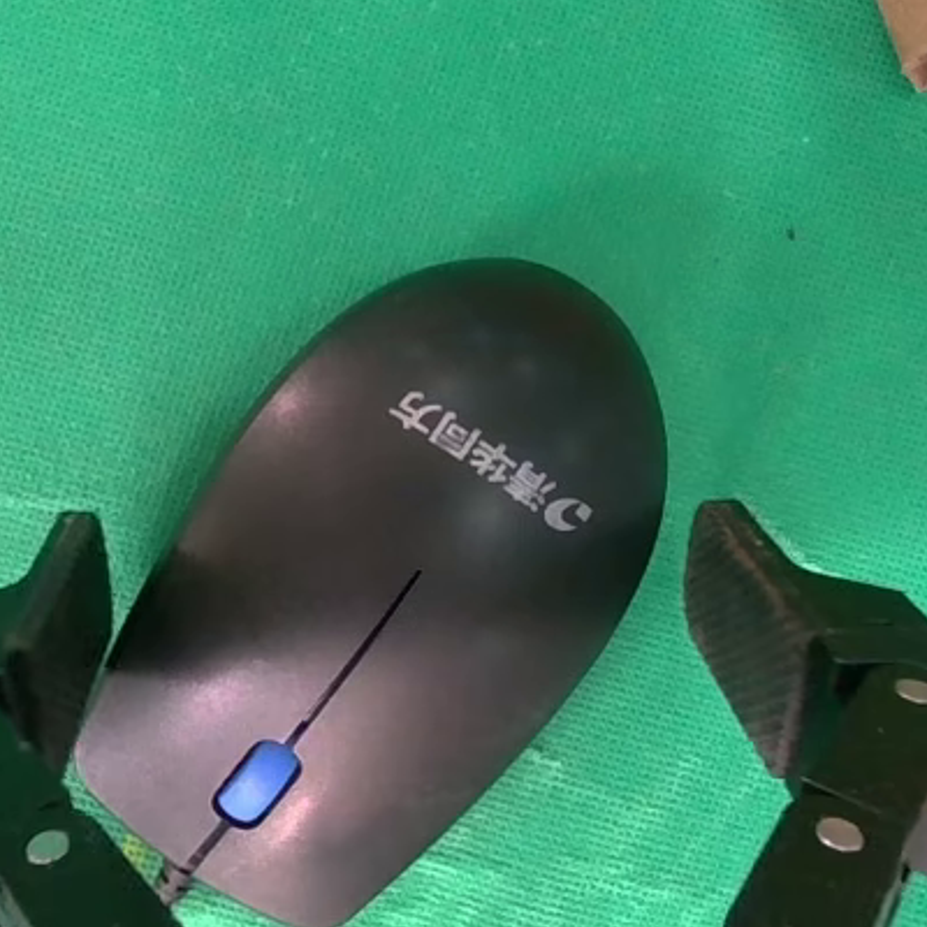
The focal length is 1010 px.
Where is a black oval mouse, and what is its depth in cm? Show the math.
Pixel: (385, 599)
Endpoints: (195, 874), (589, 293)
Apparent size = √((589 - 195)² + (874 - 293)²) = 702 px
Real size ≈ 10.1 cm
Depth = focal length · real size / apparent size = 1010 · 10.1 / 702 = 14.5 cm
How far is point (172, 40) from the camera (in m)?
0.16
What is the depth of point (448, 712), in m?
0.14
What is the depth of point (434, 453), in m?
0.14
